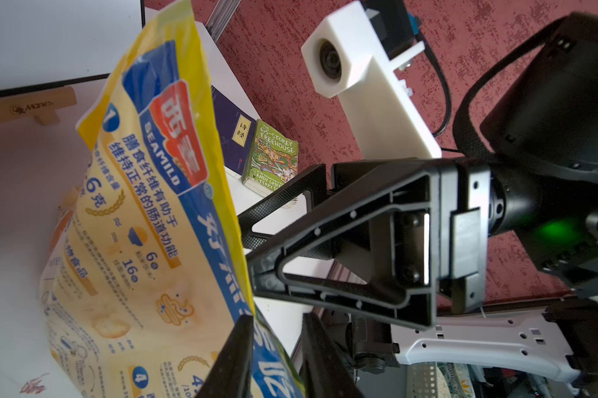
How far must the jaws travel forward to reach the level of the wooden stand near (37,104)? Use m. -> 0.191 m
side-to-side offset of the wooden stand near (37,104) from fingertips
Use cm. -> left 25.4 cm
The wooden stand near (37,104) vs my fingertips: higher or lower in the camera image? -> higher
